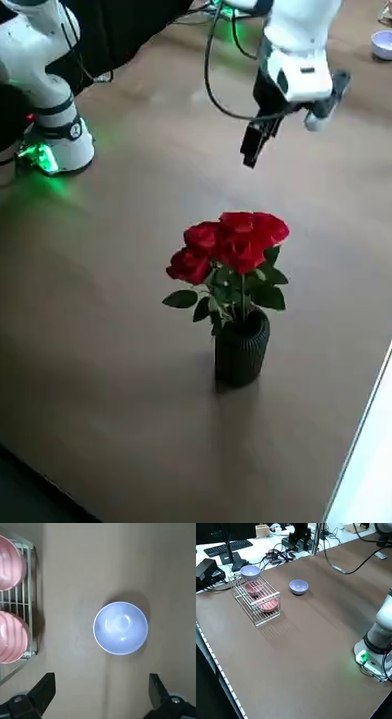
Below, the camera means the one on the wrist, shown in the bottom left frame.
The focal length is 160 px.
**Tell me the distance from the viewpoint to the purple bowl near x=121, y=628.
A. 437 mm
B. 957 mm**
A.

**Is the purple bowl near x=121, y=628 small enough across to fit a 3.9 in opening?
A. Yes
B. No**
B.

